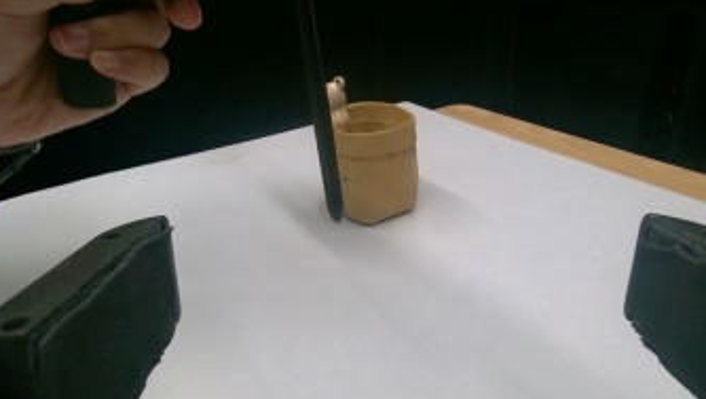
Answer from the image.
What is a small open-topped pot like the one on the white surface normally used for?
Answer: Holding small items
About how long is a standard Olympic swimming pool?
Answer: 50 metres
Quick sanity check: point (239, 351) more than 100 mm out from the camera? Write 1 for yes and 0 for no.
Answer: 1
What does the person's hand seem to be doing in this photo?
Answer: Holding a dark stick by the pot
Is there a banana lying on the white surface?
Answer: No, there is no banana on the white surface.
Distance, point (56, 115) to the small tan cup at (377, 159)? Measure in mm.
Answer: approximately 198 mm
